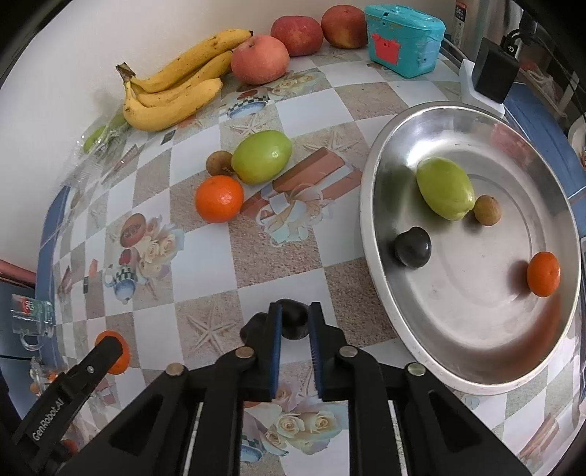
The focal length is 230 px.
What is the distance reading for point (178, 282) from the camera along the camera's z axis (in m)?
0.18

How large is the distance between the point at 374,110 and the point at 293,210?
0.13 metres

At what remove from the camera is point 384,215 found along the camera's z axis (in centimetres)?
13.6

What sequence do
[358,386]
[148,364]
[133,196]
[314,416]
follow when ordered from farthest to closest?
[133,196] → [148,364] → [314,416] → [358,386]

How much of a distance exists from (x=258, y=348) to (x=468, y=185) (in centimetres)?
15.7

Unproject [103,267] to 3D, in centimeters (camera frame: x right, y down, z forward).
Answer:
(-24.3, 2.0, 21.4)

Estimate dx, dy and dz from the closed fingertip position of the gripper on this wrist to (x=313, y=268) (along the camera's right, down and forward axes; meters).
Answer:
(0.014, -0.025, 0.027)

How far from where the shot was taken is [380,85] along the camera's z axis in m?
0.18

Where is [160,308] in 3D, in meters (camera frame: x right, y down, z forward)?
(-0.123, 0.053, 0.178)

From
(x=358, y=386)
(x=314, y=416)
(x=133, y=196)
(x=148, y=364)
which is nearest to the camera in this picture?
(x=358, y=386)

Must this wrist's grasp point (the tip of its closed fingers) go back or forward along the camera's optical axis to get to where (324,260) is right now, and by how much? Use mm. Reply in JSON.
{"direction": "forward", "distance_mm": 27}

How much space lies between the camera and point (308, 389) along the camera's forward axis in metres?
0.14

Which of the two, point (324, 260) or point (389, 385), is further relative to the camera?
point (324, 260)

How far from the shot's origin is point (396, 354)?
0.13 m

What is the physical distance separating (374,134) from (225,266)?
170 millimetres

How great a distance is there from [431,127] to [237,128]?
188 millimetres

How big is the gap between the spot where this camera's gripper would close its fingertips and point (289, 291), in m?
0.03

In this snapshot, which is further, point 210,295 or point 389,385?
point 210,295

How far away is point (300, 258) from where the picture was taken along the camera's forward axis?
6.31 inches

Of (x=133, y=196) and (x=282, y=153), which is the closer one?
(x=282, y=153)

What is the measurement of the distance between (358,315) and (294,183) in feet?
0.36

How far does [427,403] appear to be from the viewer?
0.163ft

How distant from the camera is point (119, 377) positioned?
0.17 m

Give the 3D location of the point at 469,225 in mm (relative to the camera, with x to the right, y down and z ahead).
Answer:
(139, -21, 135)

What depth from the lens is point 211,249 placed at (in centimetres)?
17.8

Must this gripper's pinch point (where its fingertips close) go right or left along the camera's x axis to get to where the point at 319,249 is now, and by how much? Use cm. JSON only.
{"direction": "right", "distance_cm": 1.9}

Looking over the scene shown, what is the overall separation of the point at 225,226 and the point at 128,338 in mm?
164
